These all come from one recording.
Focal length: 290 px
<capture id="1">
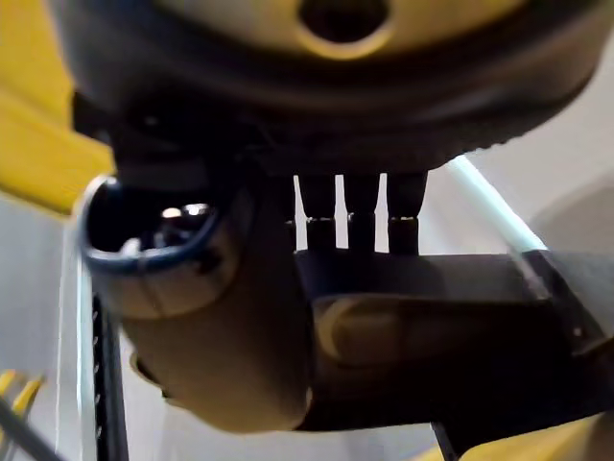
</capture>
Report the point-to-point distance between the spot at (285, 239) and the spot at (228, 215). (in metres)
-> 0.016 m.
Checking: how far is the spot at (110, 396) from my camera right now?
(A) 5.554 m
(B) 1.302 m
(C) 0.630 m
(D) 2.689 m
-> (C) 0.630 m
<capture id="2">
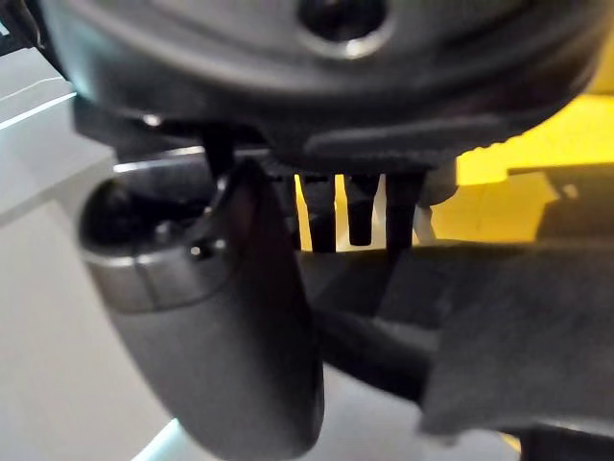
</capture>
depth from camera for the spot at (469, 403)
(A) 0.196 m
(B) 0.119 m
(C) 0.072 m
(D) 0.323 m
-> (C) 0.072 m
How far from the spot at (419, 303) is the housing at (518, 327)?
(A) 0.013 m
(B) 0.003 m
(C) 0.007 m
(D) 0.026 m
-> (D) 0.026 m
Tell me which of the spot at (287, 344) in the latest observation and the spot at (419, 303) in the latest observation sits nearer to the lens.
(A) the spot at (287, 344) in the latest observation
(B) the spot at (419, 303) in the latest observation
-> (A) the spot at (287, 344) in the latest observation
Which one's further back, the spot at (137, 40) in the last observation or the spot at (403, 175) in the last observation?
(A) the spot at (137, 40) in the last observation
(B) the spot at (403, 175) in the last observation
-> (B) the spot at (403, 175) in the last observation
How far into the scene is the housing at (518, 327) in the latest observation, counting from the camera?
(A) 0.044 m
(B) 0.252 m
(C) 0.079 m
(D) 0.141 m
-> (C) 0.079 m
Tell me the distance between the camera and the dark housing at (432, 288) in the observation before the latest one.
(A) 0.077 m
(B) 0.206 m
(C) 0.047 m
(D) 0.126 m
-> (D) 0.126 m
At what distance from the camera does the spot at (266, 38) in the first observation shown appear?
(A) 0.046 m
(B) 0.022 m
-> (A) 0.046 m
